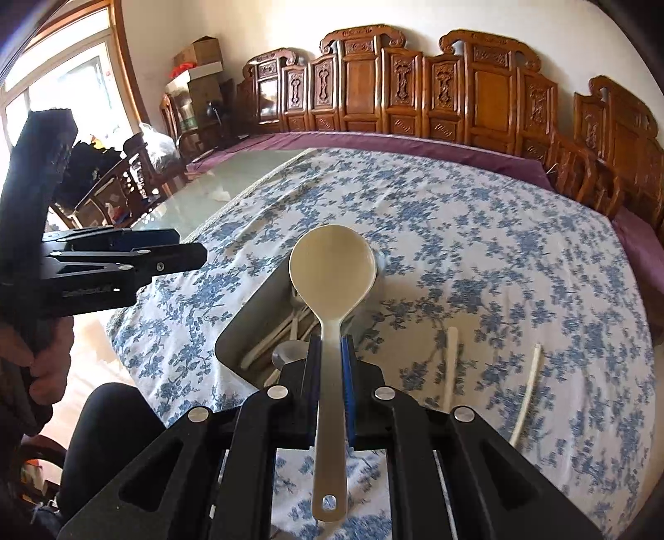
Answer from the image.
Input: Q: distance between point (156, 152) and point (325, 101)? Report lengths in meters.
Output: 1.301 meters
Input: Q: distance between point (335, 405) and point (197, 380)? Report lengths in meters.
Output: 0.262 meters
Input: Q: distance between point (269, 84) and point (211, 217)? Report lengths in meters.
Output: 1.482 meters
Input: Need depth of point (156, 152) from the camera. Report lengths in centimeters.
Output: 142.5 centimeters
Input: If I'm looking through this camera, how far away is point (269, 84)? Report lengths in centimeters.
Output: 138.0 centimeters
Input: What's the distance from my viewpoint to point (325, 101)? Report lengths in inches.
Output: 50.3 inches
